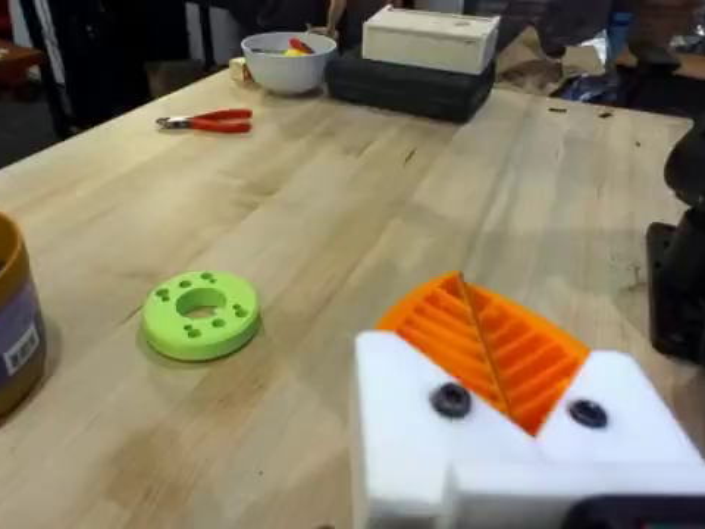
Please tell me the depth of the spot at [569, 227] as seen from the camera.
[A] 56.8 centimetres [B] 30.6 centimetres [C] 16.5 centimetres
-> [A]
What distance is the spot at [116, 444] from the camera at?
[A] 32.5 centimetres [B] 20.8 centimetres
-> [A]
Please determine whether the spot at [570, 216] is closer to the camera than the spot at [22, 394].
[A] Yes [B] No
-> [B]
